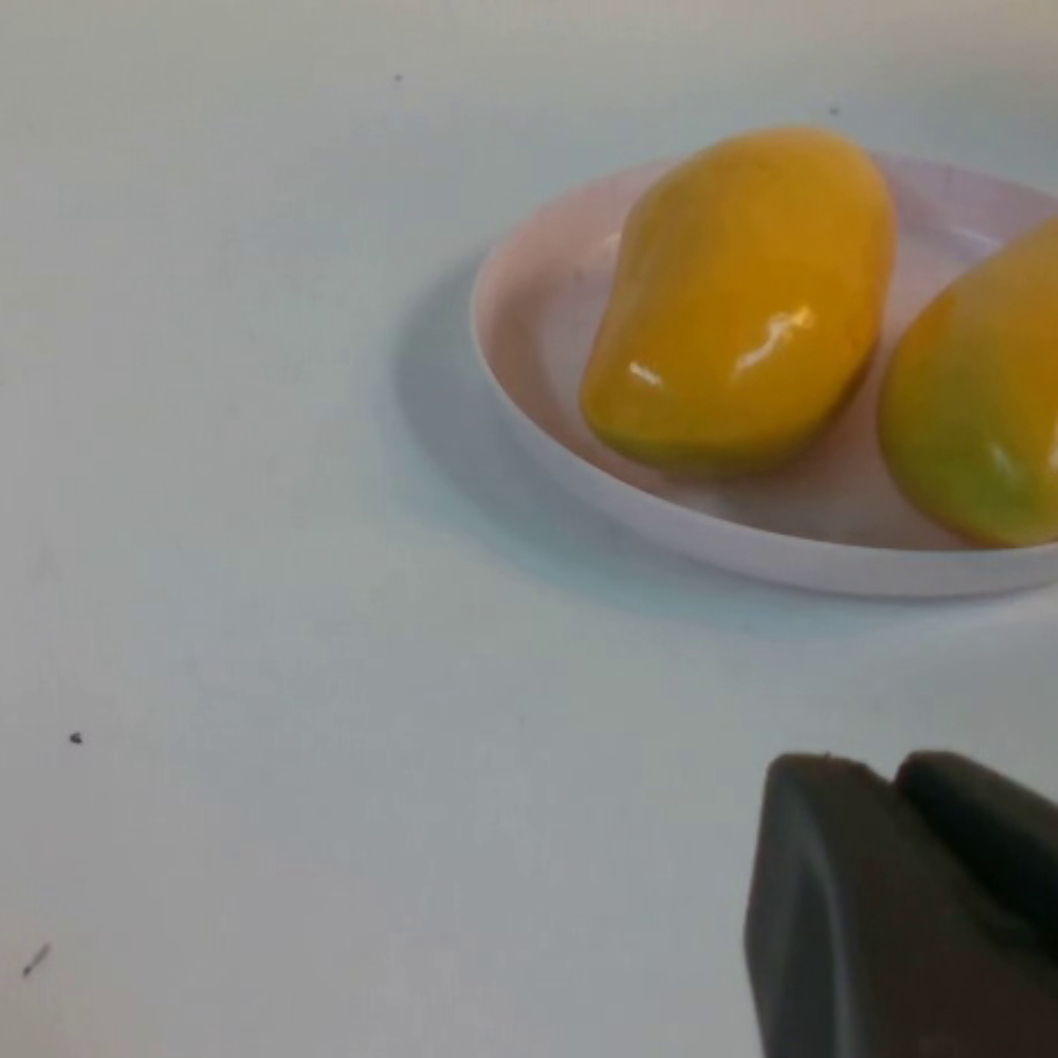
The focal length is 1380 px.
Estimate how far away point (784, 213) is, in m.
0.313
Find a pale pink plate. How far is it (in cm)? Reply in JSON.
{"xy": [823, 524], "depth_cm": 32.3}
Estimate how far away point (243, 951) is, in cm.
24.8
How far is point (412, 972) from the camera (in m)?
0.244
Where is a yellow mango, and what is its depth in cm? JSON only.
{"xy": [743, 318], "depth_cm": 29.9}
